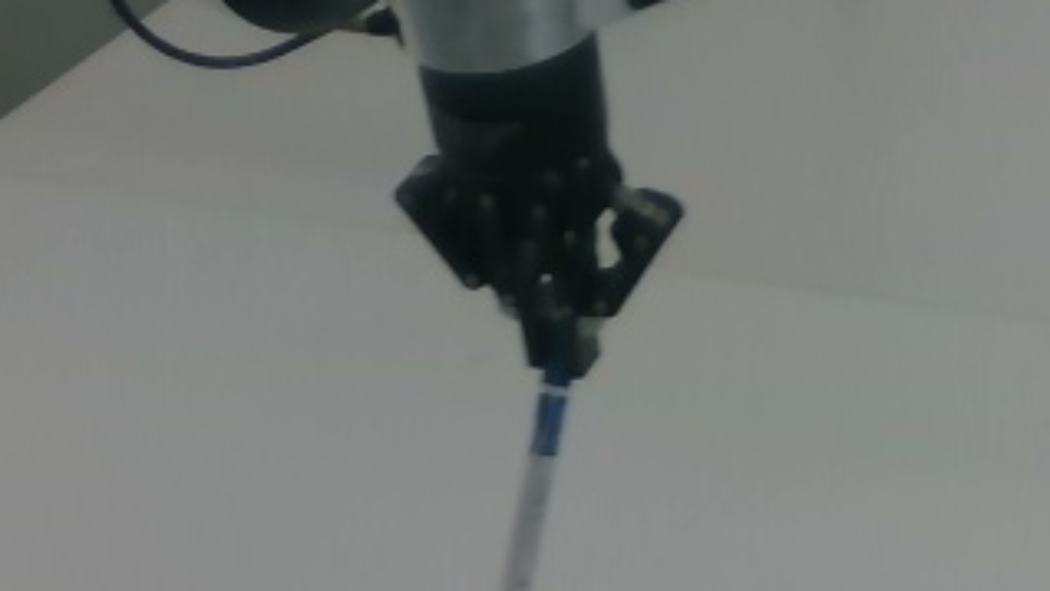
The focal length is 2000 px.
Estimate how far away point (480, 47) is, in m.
0.764
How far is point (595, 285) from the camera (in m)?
0.872
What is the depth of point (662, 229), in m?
0.832
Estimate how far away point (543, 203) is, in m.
0.835
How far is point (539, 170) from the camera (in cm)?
80.8
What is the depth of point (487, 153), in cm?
80.5
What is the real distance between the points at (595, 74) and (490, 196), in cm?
7.3
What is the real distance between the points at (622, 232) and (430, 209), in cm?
9.2
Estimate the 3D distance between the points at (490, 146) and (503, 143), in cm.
0.6
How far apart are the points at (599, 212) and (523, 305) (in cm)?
7.8
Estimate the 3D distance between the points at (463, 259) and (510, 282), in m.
0.024
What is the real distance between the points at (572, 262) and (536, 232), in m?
0.023
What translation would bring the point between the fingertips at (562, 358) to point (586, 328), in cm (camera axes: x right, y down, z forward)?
1.0, -1.3, -3.1
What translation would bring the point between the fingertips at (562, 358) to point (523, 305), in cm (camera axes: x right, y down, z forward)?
-1.8, -2.4, -2.3
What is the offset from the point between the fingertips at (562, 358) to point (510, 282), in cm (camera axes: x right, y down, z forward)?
-2.3, -3.4, -3.5
